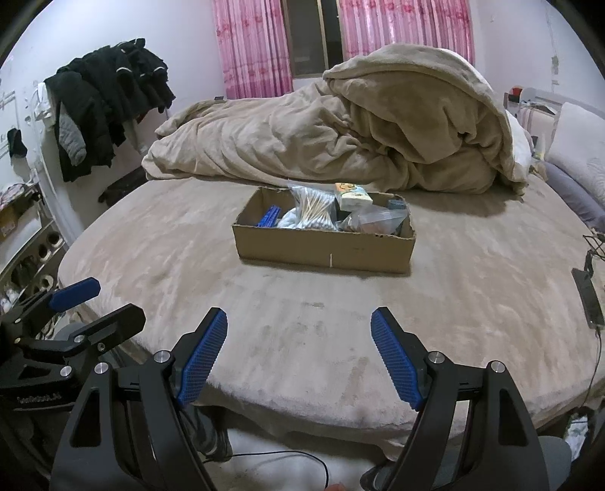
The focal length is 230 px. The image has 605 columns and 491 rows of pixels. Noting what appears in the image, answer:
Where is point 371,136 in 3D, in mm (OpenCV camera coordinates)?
(172, -266, 493)

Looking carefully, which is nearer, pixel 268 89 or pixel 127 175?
pixel 127 175

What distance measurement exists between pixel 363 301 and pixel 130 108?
6.097 ft

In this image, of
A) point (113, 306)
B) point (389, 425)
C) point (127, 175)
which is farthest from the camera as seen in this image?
point (127, 175)

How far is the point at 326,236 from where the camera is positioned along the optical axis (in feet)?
0.968

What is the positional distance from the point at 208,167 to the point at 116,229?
13.05 inches

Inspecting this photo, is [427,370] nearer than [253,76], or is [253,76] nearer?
[427,370]

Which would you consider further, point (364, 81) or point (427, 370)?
point (364, 81)

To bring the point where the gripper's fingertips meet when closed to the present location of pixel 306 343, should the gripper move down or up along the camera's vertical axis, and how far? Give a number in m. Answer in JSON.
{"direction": "down", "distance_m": 0.075}

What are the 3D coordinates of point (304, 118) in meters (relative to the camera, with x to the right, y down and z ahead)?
(0.013, -0.296, 0.475)

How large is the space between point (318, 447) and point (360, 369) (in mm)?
495

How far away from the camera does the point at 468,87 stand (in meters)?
0.261

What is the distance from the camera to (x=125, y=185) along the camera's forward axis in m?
1.329

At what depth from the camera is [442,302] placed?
0.860ft

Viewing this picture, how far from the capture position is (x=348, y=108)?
1.584 feet

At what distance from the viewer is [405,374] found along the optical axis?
0.239ft

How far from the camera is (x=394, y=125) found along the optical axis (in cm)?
43.3

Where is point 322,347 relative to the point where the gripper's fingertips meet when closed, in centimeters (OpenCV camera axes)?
(2.6, 7.7, 12.0)

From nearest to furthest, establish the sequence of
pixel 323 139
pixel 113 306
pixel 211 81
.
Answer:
pixel 113 306 < pixel 323 139 < pixel 211 81

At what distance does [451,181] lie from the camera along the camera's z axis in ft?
1.557

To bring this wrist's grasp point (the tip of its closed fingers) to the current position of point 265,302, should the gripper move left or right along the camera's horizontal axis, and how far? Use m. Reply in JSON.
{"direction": "left", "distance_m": 0.045}

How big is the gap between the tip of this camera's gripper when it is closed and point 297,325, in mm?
155

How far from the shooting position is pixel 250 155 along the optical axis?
22.22 inches

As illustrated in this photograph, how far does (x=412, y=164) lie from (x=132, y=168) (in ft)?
6.839

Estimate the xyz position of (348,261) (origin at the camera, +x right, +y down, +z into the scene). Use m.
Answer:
(0.069, 0.019, 0.318)

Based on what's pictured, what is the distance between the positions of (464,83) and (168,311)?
0.626m

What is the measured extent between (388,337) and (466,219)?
1.511 feet
